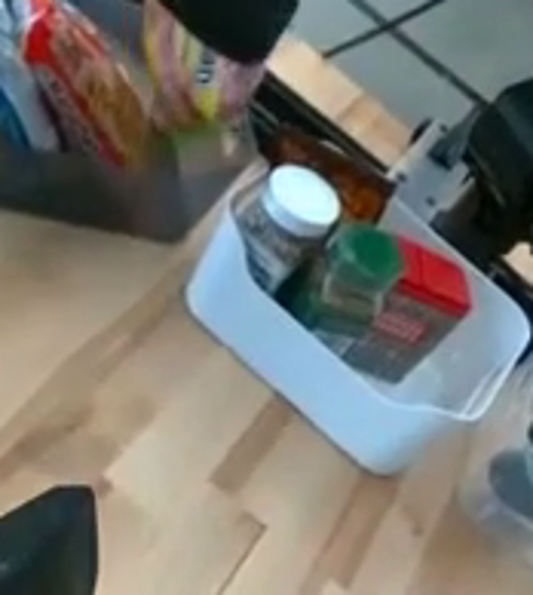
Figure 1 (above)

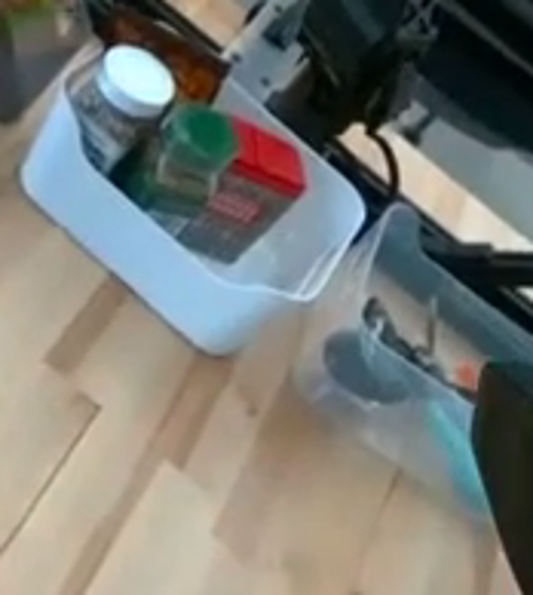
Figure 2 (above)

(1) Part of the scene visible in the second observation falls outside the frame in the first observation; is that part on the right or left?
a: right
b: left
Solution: a
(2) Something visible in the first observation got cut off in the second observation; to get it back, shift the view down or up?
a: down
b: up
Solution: b
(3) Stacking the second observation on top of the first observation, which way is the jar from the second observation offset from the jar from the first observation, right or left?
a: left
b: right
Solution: a
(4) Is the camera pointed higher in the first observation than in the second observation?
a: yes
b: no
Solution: a
